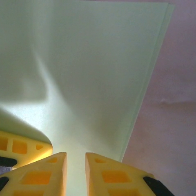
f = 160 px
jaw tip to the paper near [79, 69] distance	5 cm
